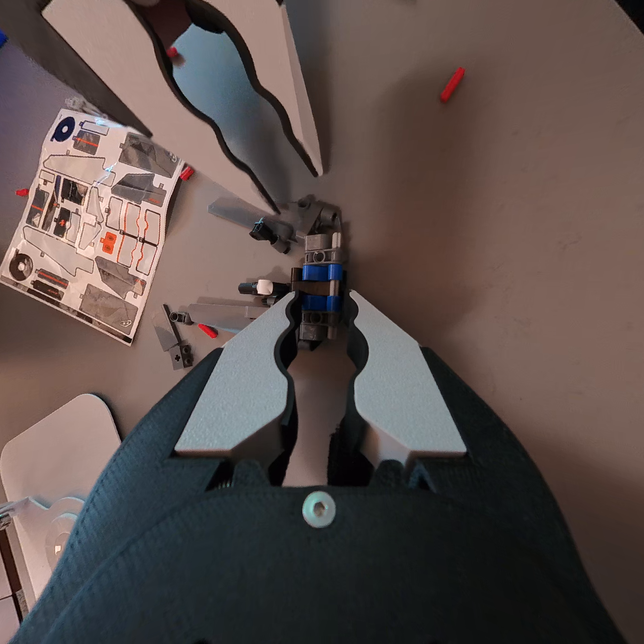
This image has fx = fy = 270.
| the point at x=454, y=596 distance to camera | 4.0 centimetres |
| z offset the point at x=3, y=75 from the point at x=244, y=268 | 8.2 centimetres |
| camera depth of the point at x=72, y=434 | 23.3 centimetres |
